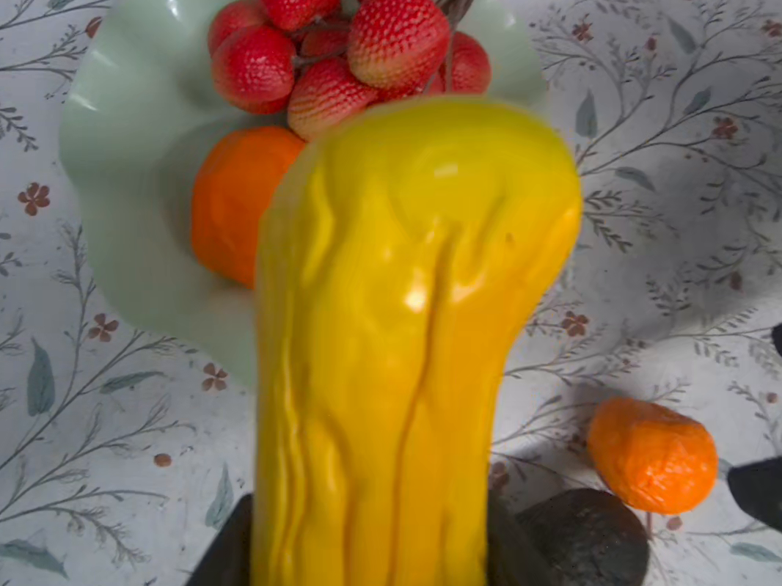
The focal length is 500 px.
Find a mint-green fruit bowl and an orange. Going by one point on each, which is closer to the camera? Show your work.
Mint-green fruit bowl: at (146, 116), depth ~ 23.9 cm
Orange: at (650, 449), depth ~ 21.1 cm
Depths: 21.1 < 23.9
Closer: orange
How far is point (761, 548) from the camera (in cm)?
24.7
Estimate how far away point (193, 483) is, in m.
0.236
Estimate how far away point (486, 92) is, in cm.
25.9
